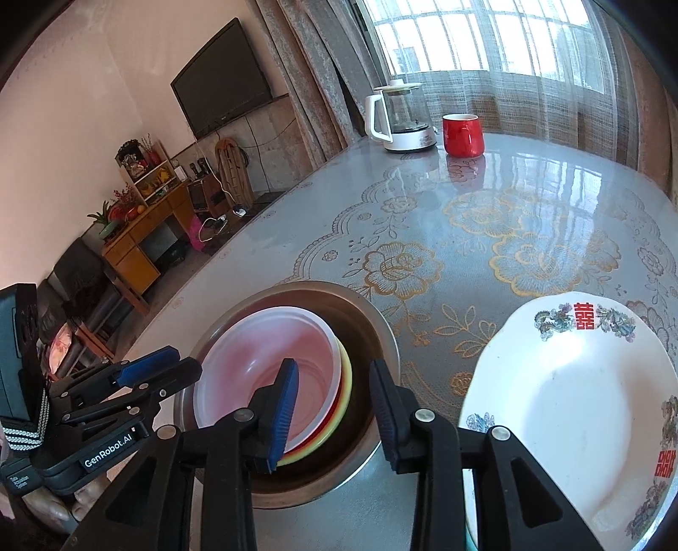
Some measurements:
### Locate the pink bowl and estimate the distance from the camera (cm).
(263, 364), 21.4 centimetres

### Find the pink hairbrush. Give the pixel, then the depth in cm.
I'd need a view that shows the pink hairbrush, and this one doesn't.

